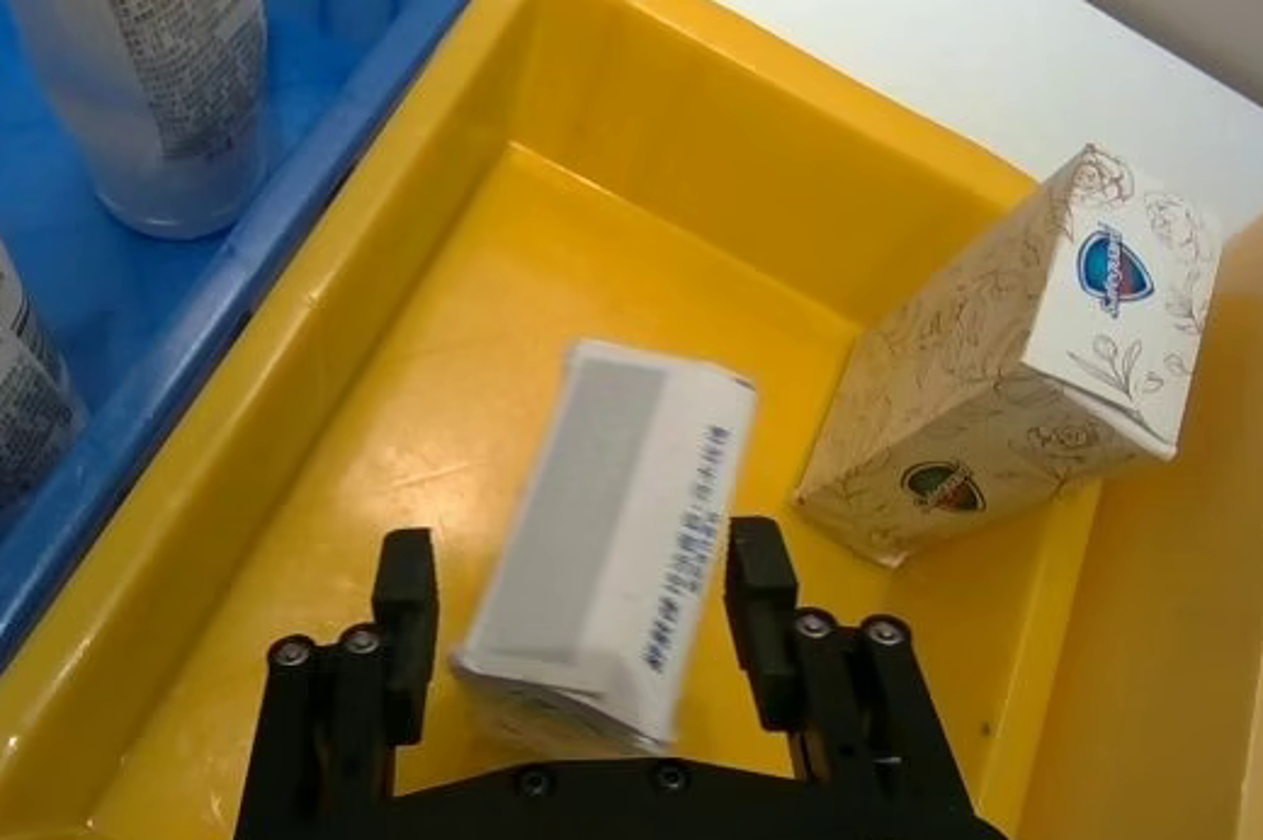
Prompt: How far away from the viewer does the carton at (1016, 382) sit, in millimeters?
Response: approx. 180 mm

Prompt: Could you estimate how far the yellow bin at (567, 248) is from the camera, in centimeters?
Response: approx. 27.6 cm

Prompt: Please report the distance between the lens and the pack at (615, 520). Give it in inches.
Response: approx. 6.4 in

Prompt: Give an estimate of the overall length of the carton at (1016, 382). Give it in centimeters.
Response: approx. 11.0 cm

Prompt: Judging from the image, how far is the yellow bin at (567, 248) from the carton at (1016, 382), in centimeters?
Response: approx. 13.5 cm

